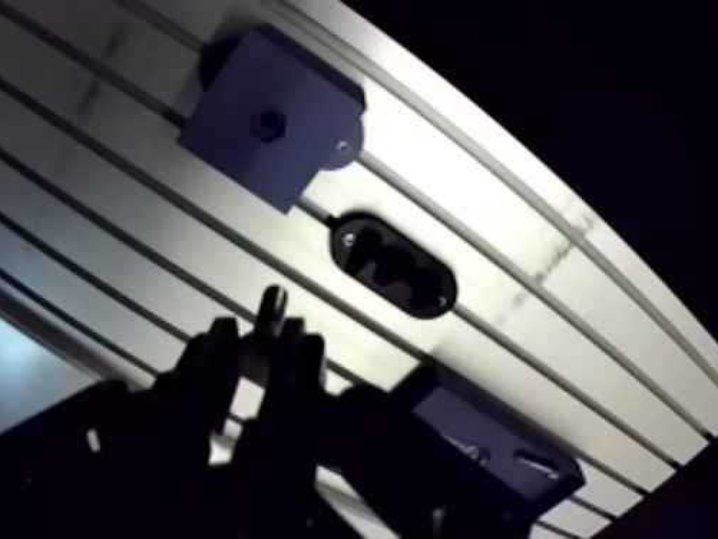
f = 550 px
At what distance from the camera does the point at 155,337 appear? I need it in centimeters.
about 42.3 cm
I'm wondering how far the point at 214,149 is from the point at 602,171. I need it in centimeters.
about 121.8 cm
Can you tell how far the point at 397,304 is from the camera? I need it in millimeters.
about 387 mm
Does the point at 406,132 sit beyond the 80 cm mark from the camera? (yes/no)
no
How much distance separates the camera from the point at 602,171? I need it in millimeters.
about 1271 mm
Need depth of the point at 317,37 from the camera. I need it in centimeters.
about 32.8 cm
